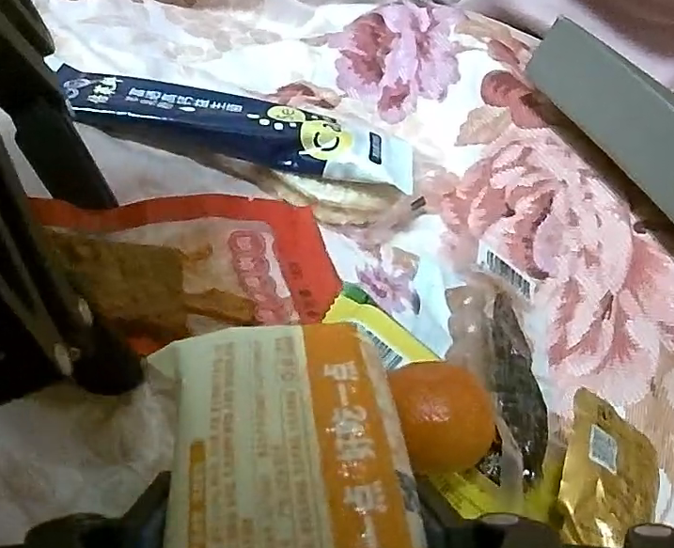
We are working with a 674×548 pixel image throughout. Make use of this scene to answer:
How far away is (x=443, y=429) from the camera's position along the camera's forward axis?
18.0 cm

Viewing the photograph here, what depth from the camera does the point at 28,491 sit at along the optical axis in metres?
0.153

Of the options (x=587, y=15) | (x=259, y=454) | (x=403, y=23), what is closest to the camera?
(x=259, y=454)

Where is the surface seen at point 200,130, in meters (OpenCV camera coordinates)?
(-0.055, -0.060, 0.279)

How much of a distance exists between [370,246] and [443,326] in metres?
0.052

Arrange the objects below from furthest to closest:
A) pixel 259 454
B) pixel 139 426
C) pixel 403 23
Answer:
1. pixel 403 23
2. pixel 139 426
3. pixel 259 454

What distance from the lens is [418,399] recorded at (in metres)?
0.184

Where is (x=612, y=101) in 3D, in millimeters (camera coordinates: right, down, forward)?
(125, -80, 293)

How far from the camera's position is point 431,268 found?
11.04 inches

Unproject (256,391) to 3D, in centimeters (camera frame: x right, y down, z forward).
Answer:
(-1.6, 2.3, 13.4)

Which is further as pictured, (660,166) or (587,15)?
(587,15)

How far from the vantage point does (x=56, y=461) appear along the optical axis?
0.163m

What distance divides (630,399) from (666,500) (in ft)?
0.147

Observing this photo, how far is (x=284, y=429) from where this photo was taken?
0.411 feet

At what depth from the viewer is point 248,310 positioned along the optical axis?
0.225m

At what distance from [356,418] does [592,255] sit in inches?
8.16

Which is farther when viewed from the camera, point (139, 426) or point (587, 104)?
point (587, 104)

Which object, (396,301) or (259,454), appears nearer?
(259,454)

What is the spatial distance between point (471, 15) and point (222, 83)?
0.175 metres

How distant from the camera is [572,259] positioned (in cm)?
30.4

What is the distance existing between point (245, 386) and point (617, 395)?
0.193 meters

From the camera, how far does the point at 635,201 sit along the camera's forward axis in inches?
11.85

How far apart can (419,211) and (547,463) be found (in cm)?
15.4
